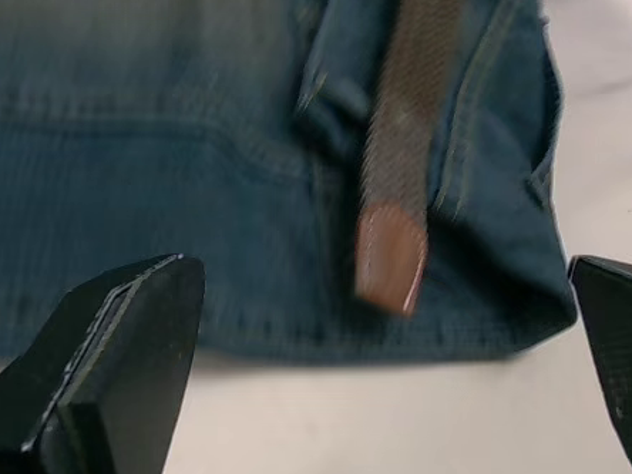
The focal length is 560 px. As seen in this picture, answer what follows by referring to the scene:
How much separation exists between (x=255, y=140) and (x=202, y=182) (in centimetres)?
2.9

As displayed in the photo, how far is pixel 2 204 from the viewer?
0.16 metres

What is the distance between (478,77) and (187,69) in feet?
0.45

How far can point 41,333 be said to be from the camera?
0.07 metres

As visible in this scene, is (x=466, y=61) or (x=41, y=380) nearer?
(x=41, y=380)

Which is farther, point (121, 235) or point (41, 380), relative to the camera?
point (121, 235)

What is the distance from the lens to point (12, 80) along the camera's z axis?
0.580ft

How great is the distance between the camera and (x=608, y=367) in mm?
88

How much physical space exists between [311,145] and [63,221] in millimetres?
90

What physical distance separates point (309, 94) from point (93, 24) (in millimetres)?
78

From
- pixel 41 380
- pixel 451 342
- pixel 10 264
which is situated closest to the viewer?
pixel 41 380

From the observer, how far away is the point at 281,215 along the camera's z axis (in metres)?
0.19

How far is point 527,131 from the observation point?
0.27 m

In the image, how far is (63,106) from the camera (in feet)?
0.59

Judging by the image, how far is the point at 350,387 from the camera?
193 millimetres

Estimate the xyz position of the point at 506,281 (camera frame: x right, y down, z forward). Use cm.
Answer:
(7.6, 1.8, 22.1)

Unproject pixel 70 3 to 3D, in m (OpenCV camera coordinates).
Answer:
(-0.084, -0.080, 0.199)

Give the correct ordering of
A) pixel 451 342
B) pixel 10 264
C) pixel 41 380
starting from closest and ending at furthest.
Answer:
1. pixel 41 380
2. pixel 10 264
3. pixel 451 342

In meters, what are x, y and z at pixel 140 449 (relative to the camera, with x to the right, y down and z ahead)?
(-0.022, 0.027, 0.071)

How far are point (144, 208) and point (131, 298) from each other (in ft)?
0.34

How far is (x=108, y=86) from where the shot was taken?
0.619 ft

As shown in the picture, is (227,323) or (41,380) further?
(227,323)

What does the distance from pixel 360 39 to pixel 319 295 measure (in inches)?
4.49
